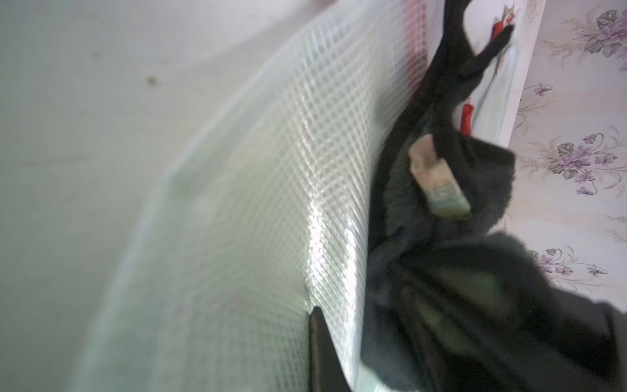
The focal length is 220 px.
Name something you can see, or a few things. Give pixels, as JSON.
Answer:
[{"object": "bag", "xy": [254, 203]}]

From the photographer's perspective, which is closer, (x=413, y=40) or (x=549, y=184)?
(x=413, y=40)

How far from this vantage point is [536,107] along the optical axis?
0.488 meters

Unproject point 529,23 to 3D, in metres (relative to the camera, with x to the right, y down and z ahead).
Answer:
(0.307, -0.224, 0.306)

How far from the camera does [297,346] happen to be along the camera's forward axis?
0.232 ft

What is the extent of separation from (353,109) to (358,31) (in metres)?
0.021

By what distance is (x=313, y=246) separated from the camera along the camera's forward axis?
85 mm

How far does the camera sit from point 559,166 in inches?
18.86

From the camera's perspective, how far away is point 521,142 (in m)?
0.516

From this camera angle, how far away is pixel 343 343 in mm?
110

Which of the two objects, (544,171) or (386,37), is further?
(544,171)

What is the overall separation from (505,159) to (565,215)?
2.018 ft

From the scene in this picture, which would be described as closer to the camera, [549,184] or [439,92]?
[439,92]

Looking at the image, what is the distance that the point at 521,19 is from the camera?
267 millimetres

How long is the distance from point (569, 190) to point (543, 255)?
6.04 inches

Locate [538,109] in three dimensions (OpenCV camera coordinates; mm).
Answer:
(509, -176, 487)

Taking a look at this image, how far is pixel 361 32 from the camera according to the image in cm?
6.8

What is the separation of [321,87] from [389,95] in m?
0.042
